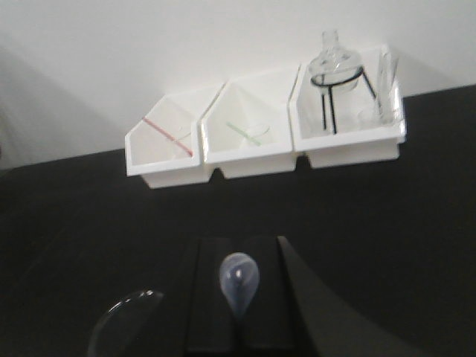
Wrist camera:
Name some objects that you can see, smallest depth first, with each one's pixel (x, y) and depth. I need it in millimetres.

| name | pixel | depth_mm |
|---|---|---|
| clear glass vessel | [120, 325] | 338 |
| white plastic bin | [358, 139] | 522 |
| clear glass cylinder | [384, 110] | 541 |
| clear glass vessel | [336, 64] | 545 |
| black metal tripod stand | [318, 80] | 561 |
| white plastic bin | [246, 131] | 755 |
| white plastic bin | [165, 149] | 756 |

